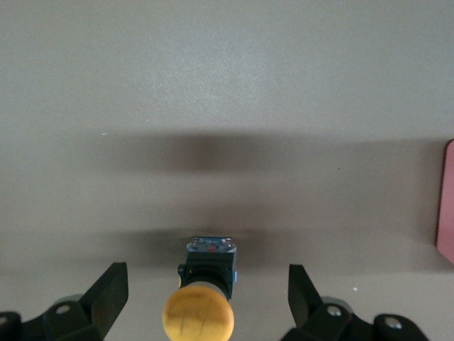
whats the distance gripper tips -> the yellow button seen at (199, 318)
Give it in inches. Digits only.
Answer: 1.1
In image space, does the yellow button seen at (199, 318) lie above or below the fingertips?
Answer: below
